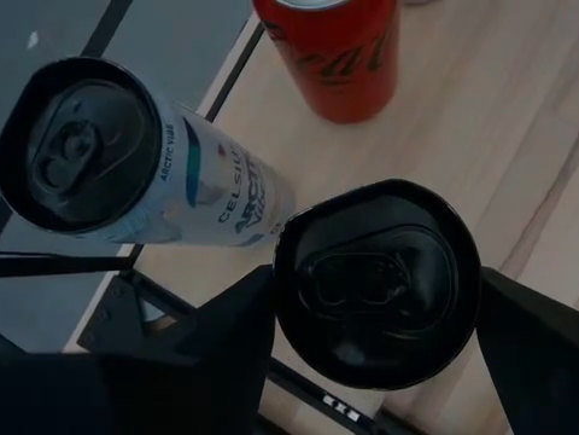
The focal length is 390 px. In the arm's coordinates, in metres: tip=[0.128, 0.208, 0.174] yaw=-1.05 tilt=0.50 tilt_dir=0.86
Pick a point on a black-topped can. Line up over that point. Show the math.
Black-topped can: at (120, 170)
Going straight down, the gripper lands at: (385, 289)
Error right in the image ≈ -0.078 m
Error up in the image ≈ 0.035 m
Image right, in the arm's axes = (cos(yaw), sin(yaw)) = (cos(-1.05), sin(-1.05)) = (0.498, -0.867)
Image up, in the arm's axes = (-sin(yaw), cos(yaw)) = (0.867, 0.498)
Move = error right · image right + error up · image up = -0.078 · (0.498, -0.867) + 0.035 · (0.867, 0.498) = (-0.008, 0.085) m
New position = tip + move = (0.128, 0.208) + (-0.008, 0.085) = (0.120, 0.293) m
Distance to move = √((-0.008)² + 0.085²) = 0.085 m
Already lined up (within 0.02 m)? 0.085 ≥ 0.02, so no
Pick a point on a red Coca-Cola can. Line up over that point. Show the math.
Red Coca-Cola can: at (334, 35)
Going straight down, the gripper lands at: (385, 289)
Error right in the image ≈ -0.022 m
Error up in the image ≈ 0.099 m
Image right, in the arm's axes = (cos(yaw), sin(yaw)) = (cos(-1.05), sin(-1.05)) = (0.498, -0.867)
Image up, in the arm's axes = (-sin(yaw), cos(yaw)) = (0.867, 0.498)
Move = error right · image right + error up · image up = -0.022 · (0.498, -0.867) + 0.099 · (0.867, 0.498) = (0.075, 0.068) m
New position = tip + move = (0.128, 0.208) + (0.075, 0.068) = (0.203, 0.276) m
Distance to move = √(0.075² + 0.068²) = 0.101 m
Already lined up (within 0.02 m)? 0.101 ≥ 0.02, so no
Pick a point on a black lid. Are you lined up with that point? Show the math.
Black lid: at (76, 151)
Going straight down, the gripper lands at: (385, 289)
Error right in the image ≈ -0.090 m
Error up in the image ≈ 0.041 m
Image right, in the arm's axes = (cos(yaw), sin(yaw)) = (cos(-1.05), sin(-1.05)) = (0.498, -0.867)
Image up, in the arm's axes = (-sin(yaw), cos(yaw)) = (0.867, 0.498)
Move = error right · image right + error up · image up = -0.090 · (0.498, -0.867) + 0.041 · (0.867, 0.498) = (-0.009, 0.098) m
New position = tip + move = (0.128, 0.208) + (-0.009, 0.098) = (0.119, 0.306) m
Distance to move = √((-0.009)² + 0.098²) = 0.098 m
Lined up (within 0.02 m)? 0.098 ≥ 0.02, so no
